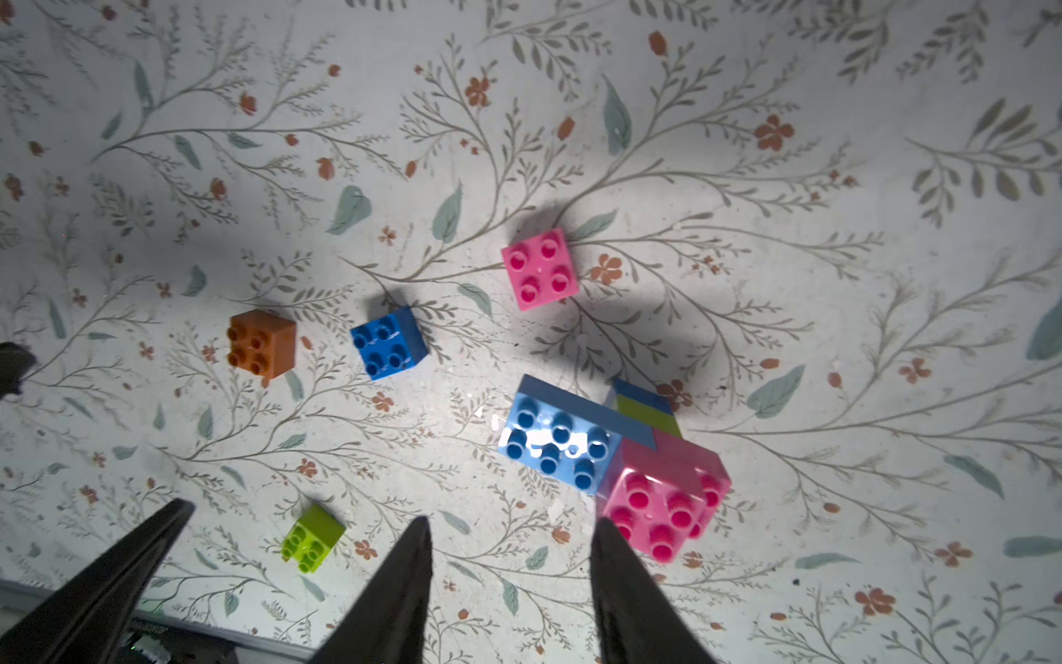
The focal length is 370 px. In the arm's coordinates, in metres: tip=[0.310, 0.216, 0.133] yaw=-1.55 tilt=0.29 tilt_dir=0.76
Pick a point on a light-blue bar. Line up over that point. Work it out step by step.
Light-blue bar: at (555, 444)
Spot straight below the gripper: (550, 410)
Error right in the picture: about 0.003 m
Error up in the picture: about -0.015 m
Picture right, in the arm's axes = (cos(yaw), sin(yaw)) = (cos(-1.55), sin(-1.55)) = (0.021, -1.000)
Picture up, in the arm's axes = (-sin(yaw), cos(yaw)) = (1.000, 0.021)
Move = error right * picture right + error up * picture up = 0.003 * (0.021, -1.000) + (-0.015) * (1.000, 0.021) = (-0.015, -0.003) m
Target = tip + move = (0.310, 0.216) + (-0.015, -0.003) = (0.295, 0.213) m
Distance to move = sqrt((-0.015)^2 + (-0.003)^2) = 0.015 m
Lined up to begin with (within 0.02 m)? 0.015 < 0.02, so yes
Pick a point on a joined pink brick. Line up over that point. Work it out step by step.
Joined pink brick: at (661, 505)
Spot straight below the gripper: (550, 410)
Error right in the picture: about 0.046 m
Error up in the picture: about -0.024 m
Picture right, in the arm's axes = (cos(yaw), sin(yaw)) = (cos(-1.55), sin(-1.55)) = (0.021, -1.000)
Picture up, in the arm's axes = (-sin(yaw), cos(yaw)) = (1.000, 0.021)
Move = error right * picture right + error up * picture up = 0.046 * (0.021, -1.000) + (-0.024) * (1.000, 0.021) = (-0.023, -0.047) m
Target = tip + move = (0.310, 0.216) + (-0.023, -0.047) = (0.287, 0.169) m
Distance to move = sqrt((-0.023)^2 + (-0.047)^2) = 0.052 m
Lined up to begin with (within 0.02 m)? 0.052 >= 0.02, so no
